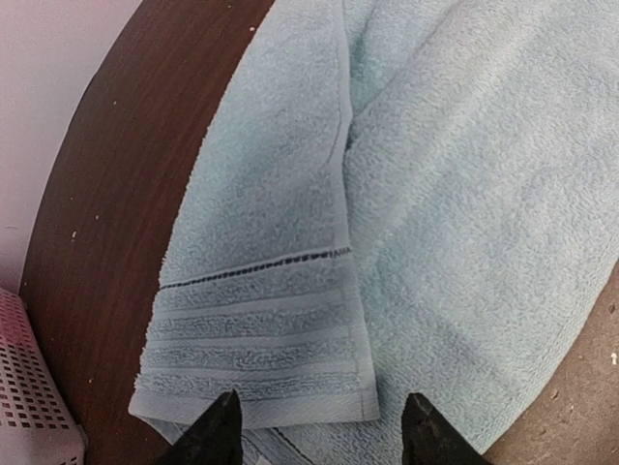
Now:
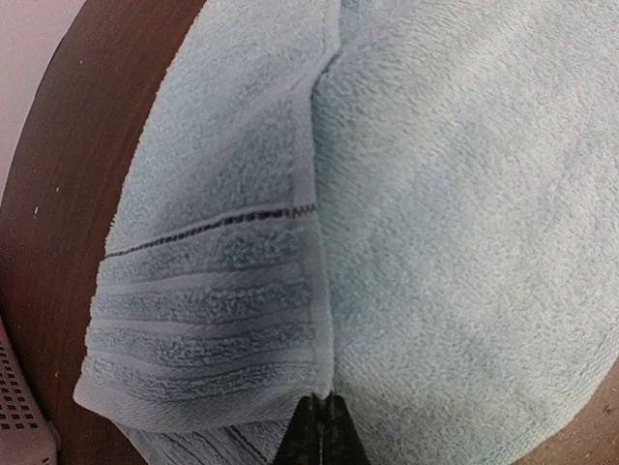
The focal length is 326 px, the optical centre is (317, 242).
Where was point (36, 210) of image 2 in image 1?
[74, 234]
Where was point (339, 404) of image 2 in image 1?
on the gripper
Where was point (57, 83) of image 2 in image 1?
[91, 120]
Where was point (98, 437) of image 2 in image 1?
[129, 435]
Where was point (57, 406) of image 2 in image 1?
[88, 410]
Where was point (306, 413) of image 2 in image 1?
on the gripper
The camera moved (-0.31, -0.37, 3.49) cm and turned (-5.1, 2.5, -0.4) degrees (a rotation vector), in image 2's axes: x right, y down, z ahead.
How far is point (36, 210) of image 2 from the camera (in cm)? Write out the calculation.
In image 1: (74, 234)
Lens distortion: too large to triangulate
Estimated depth ≈ 21.4 cm
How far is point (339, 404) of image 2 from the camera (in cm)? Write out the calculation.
In image 1: it moves with the camera, so can't triangulate
Estimated depth ≈ 8.3 cm
